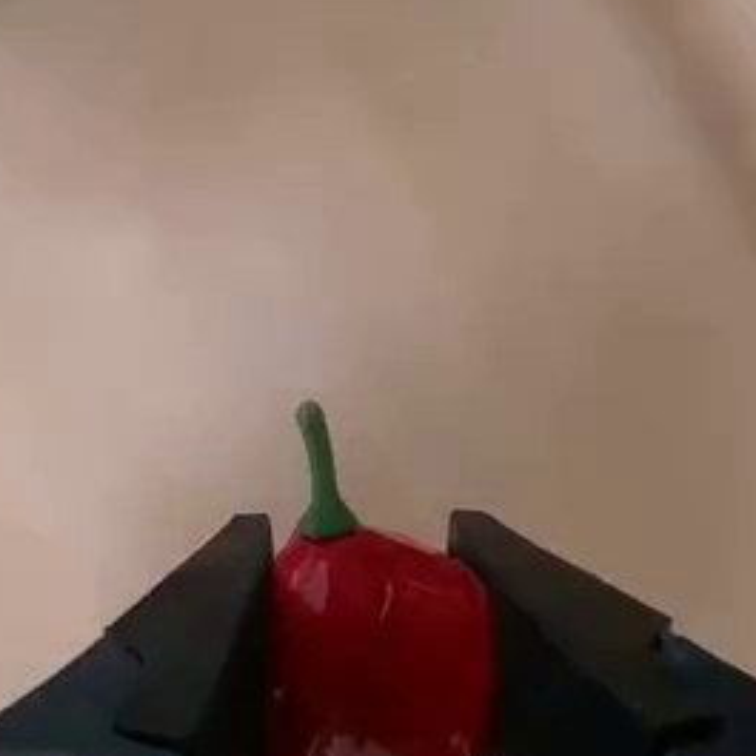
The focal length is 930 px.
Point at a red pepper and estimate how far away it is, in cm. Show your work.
Pixel: (380, 611)
Edge pixels: (273, 639), (492, 649)
Size in the image = sqrt((492 - 273)^2 + (649 - 639)^2) = 219 px
Physical size ≈ 2.0 cm
Distance = focal length * physical size / size in the image = 930 * 2.0 / 219 = 8.5 cm
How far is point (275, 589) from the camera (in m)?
0.087
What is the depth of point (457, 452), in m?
0.156
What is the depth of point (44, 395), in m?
0.163
